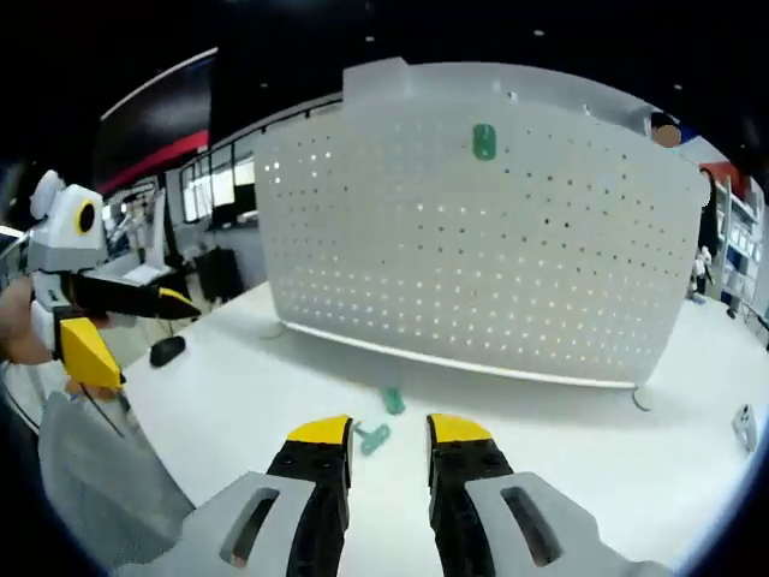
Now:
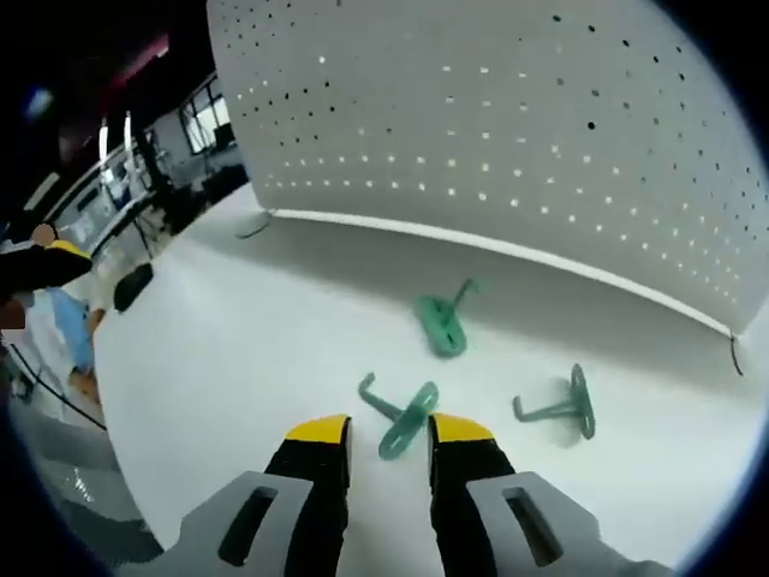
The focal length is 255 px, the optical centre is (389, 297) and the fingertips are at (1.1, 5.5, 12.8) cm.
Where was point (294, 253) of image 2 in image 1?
[302, 354]
